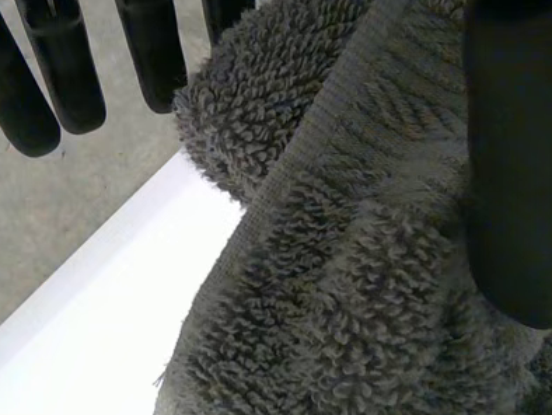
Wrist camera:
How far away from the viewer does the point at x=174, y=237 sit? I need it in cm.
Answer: 52 cm
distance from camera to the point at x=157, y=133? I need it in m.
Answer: 0.72 m
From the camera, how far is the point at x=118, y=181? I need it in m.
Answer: 0.71 m
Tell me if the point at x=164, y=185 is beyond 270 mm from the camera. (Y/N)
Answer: Y
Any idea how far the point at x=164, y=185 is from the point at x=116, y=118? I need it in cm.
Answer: 12 cm
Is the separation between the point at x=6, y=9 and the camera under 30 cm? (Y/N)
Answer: N
